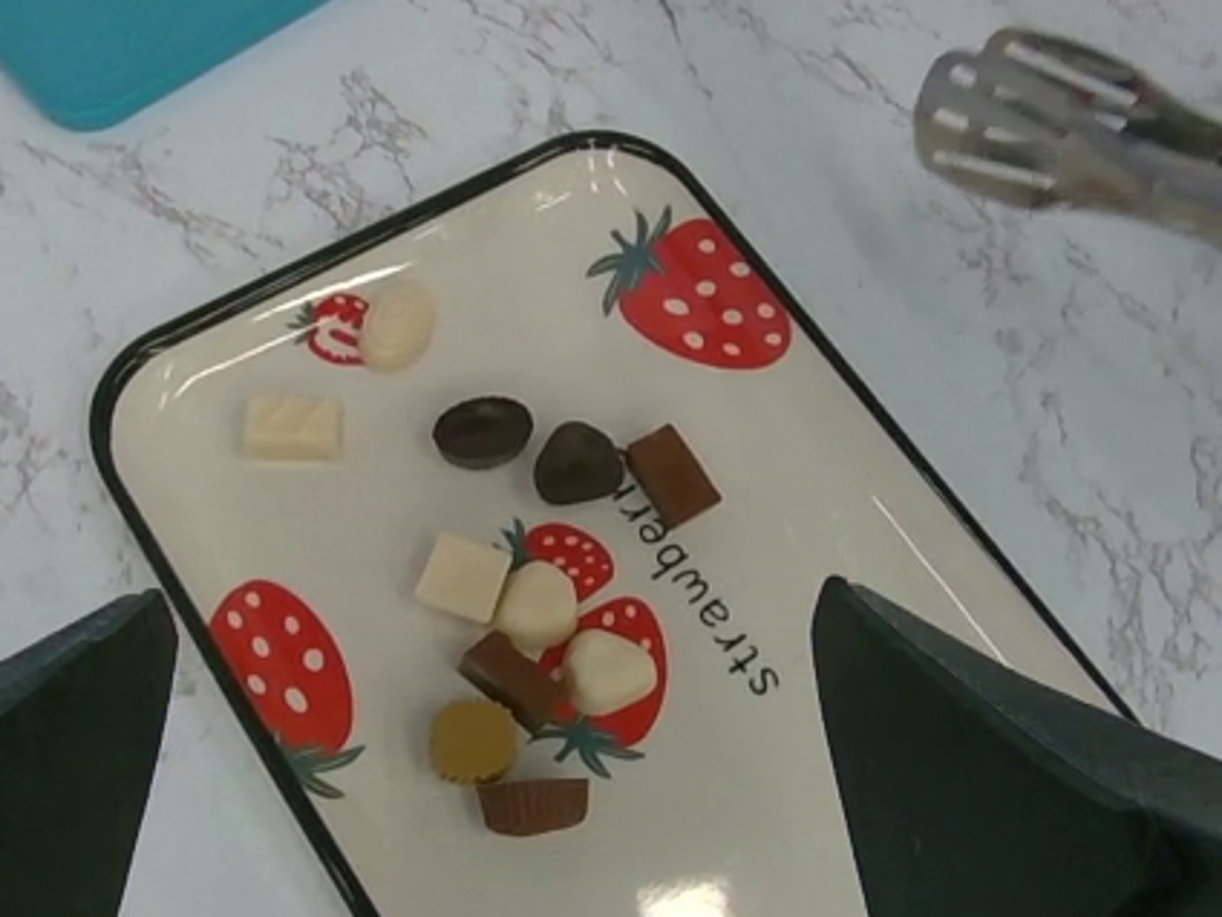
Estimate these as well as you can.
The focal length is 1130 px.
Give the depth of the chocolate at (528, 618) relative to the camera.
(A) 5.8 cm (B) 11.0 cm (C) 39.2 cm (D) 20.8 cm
(C)

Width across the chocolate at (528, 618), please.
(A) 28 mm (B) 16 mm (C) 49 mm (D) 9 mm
(A)

